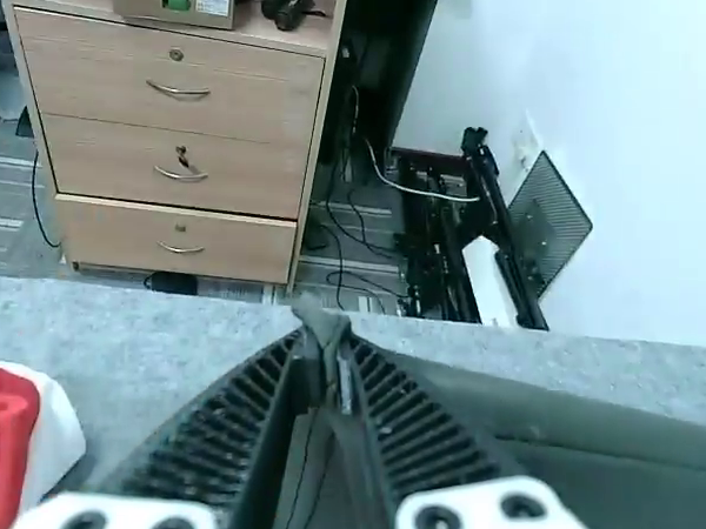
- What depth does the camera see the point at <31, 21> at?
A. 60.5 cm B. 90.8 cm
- B. 90.8 cm
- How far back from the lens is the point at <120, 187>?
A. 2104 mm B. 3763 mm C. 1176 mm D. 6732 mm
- C. 1176 mm
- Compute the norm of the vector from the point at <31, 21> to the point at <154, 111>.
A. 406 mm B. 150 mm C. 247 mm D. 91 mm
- C. 247 mm
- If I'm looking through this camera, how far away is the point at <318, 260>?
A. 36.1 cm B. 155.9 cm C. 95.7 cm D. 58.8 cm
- B. 155.9 cm
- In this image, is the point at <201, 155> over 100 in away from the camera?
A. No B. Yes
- A. No
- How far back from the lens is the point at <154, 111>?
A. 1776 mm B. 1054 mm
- B. 1054 mm
